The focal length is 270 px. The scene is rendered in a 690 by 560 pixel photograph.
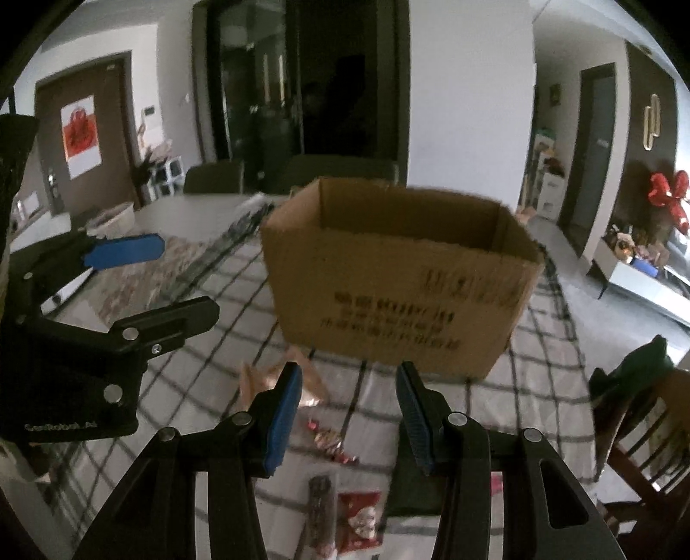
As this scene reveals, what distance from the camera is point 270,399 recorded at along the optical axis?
0.089 meters

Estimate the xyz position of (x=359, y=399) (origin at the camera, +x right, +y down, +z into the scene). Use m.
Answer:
(0.010, 0.100, 0.246)

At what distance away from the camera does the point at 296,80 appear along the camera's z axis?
1.165 metres

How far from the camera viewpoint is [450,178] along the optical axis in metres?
1.164

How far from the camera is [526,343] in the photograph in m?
0.286

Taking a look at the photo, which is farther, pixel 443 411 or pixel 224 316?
pixel 224 316

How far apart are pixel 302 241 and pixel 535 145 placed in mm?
4052

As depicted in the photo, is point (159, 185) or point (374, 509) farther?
point (159, 185)

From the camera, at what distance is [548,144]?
240.9cm

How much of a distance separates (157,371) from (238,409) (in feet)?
0.440

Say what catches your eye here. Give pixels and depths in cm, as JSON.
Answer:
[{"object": "dark slim packet", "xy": [321, 500], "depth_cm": 15.9}, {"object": "red-and-white packet", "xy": [360, 517], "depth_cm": 14.4}]

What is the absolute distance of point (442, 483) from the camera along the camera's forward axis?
167 millimetres

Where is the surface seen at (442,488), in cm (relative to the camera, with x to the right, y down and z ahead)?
(7.5, 15.4, 16.3)

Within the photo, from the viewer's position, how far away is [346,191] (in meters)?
0.306

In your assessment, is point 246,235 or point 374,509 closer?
point 374,509

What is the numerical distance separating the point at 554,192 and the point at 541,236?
2.753 feet

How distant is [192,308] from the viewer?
103 millimetres

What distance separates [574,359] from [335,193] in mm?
385
